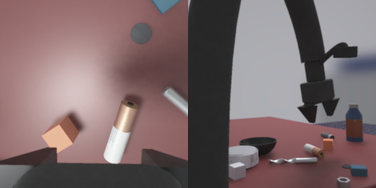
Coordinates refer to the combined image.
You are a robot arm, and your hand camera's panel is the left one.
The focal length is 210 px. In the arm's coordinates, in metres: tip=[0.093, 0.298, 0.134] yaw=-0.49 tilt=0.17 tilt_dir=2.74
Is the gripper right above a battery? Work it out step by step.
Battery: pixel (121, 131)
Where the gripper would land: (113, 110)
Gap right in the image ≈ 0.010 m
Gap up in the image ≈ -0.015 m
Image right, in the arm's axes = (cos(yaw), sin(yaw)) = (cos(-0.49), sin(-0.49)) = (0.882, -0.471)
Image up, in the arm's axes = (-sin(yaw), cos(yaw)) = (0.471, 0.882)
Move = gap right · image right + gap up · image up = 0.010 · (0.882, -0.471) + (-0.015) · (0.471, 0.882) = (0.002, -0.018) m
Goal = tip + move = (0.093, 0.298) + (0.002, -0.018) = (0.095, 0.280) m
Distance to move = √(0.002² + (-0.018)²) = 0.018 m
Lined up (within 0.02 m)? 0.018 < 0.02, so yes
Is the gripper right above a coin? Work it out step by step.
Coin: pixel (141, 33)
Where the gripper would land: (113, 110)
Gap right in the image ≈ 0.027 m
Gap up in the image ≈ 0.090 m
Image right, in the arm's axes = (cos(yaw), sin(yaw)) = (cos(-0.49), sin(-0.49)) = (0.882, -0.471)
Image up, in the arm's axes = (-sin(yaw), cos(yaw)) = (0.471, 0.882)
Move = gap right · image right + gap up · image up = 0.027 · (0.882, -0.471) + 0.090 · (0.471, 0.882) = (0.066, 0.067) m
Goal = tip + move = (0.093, 0.298) + (0.066, 0.067) = (0.159, 0.365) m
Distance to move = √(0.066² + 0.067²) = 0.094 m
Lined up (within 0.02 m)? 0.094 ≥ 0.02, so no
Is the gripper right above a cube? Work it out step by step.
Cube: pixel (61, 134)
Where the gripper would land: (113, 110)
Gap right in the image ≈ -0.056 m
Gap up in the image ≈ -0.022 m
Image right, in the arm's axes = (cos(yaw), sin(yaw)) = (cos(-0.49), sin(-0.49)) = (0.882, -0.471)
Image up, in the arm's axes = (-sin(yaw), cos(yaw)) = (0.471, 0.882)
Move = gap right · image right + gap up · image up = -0.056 · (0.882, -0.471) + (-0.022) · (0.471, 0.882) = (-0.060, 0.007) m
Goal = tip + move = (0.093, 0.298) + (-0.060, 0.007) = (0.033, 0.305) m
Distance to move = √((-0.060)² + 0.007²) = 0.060 m
Lined up (within 0.02 m)? 0.060 ≥ 0.02, so no
